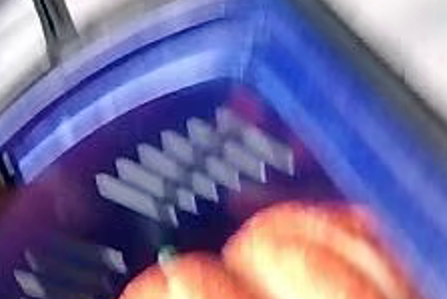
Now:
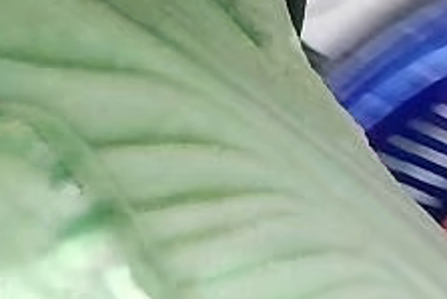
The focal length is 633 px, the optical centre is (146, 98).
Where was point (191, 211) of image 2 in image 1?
out of view
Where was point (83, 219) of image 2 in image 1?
out of view
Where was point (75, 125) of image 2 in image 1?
out of view
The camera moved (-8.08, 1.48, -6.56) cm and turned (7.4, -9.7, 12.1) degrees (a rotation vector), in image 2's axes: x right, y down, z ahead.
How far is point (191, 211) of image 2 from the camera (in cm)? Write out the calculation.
Match in image 1: out of view, so can't triangulate
Depth ≈ 11.4 cm
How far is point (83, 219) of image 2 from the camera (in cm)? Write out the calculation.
Match in image 1: out of view, so can't triangulate
Depth ≈ 10.7 cm
